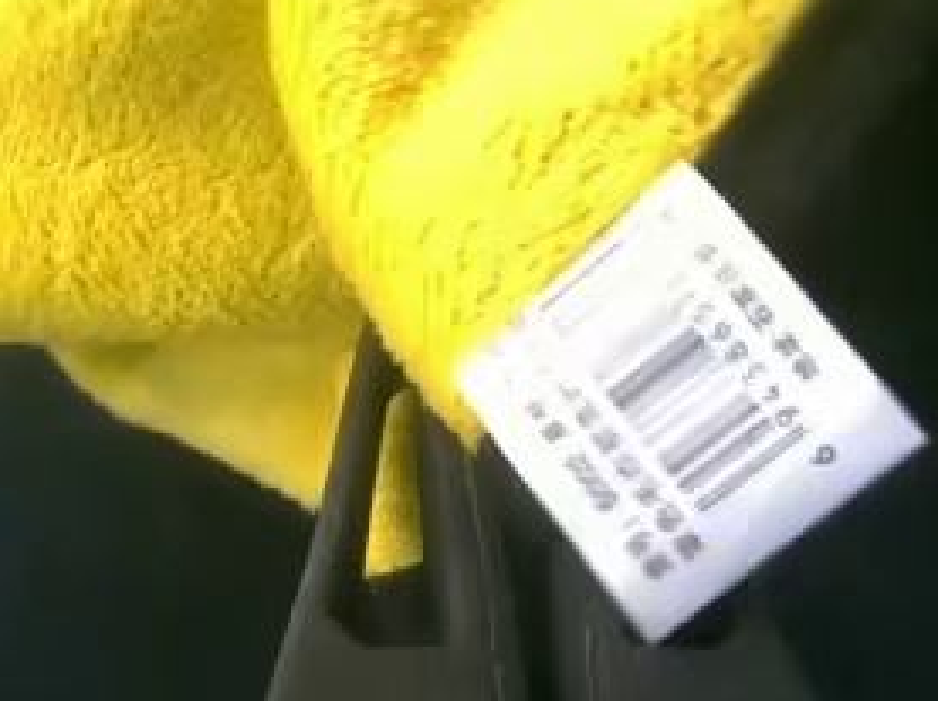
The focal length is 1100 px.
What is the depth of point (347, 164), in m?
0.100
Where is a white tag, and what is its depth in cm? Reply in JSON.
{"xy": [695, 394], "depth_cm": 7.7}
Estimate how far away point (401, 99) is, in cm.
9.9
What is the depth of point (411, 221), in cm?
9.4
